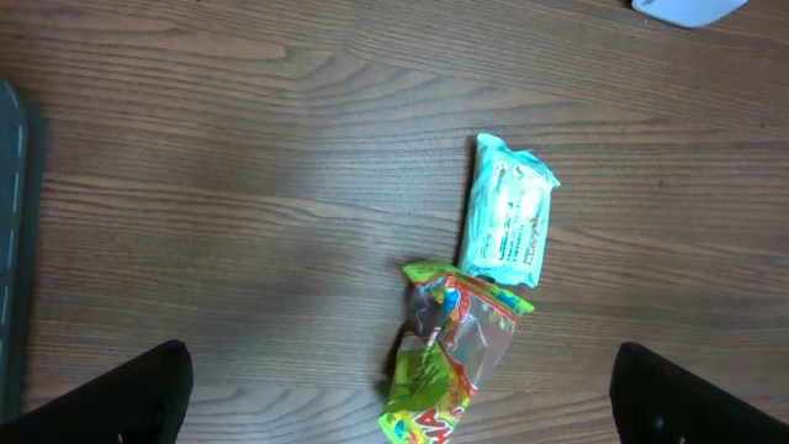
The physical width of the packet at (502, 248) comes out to 0.069 m.
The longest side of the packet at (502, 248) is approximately 0.113 m.
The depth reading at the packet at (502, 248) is 0.341 m.
